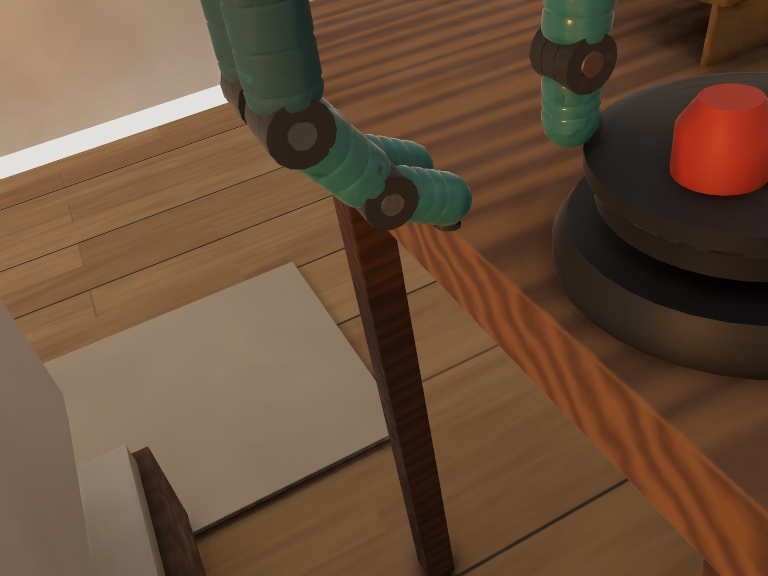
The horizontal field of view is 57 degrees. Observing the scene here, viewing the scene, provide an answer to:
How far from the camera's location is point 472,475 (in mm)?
1131

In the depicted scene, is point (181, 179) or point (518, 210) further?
point (181, 179)

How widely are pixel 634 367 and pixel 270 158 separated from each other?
196.2 cm

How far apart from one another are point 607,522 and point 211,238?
117.9cm

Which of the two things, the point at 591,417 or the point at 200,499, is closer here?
the point at 591,417

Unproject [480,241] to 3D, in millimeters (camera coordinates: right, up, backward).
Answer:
(37, 18, -268)

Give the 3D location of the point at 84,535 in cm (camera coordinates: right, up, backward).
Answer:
(-26.0, -21.5, -61.2)

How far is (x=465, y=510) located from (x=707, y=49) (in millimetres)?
872

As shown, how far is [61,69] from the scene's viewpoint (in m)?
2.337

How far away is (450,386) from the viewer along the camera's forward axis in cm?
128.5

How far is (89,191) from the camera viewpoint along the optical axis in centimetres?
210.0

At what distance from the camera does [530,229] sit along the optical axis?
26.9 cm

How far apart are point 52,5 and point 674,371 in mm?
2496

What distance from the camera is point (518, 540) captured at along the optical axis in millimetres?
1033

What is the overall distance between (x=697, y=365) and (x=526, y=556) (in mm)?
895

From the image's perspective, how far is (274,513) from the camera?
1134mm

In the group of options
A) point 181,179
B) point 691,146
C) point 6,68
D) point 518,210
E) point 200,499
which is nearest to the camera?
point 691,146

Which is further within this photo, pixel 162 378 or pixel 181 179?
pixel 181 179

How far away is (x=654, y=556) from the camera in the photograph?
984mm

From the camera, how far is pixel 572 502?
106.7 cm

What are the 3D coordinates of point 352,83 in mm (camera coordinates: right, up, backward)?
(-18, 117, -403)

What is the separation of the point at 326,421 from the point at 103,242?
956mm

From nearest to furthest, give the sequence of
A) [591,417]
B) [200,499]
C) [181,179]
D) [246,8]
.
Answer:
[246,8] → [591,417] → [200,499] → [181,179]
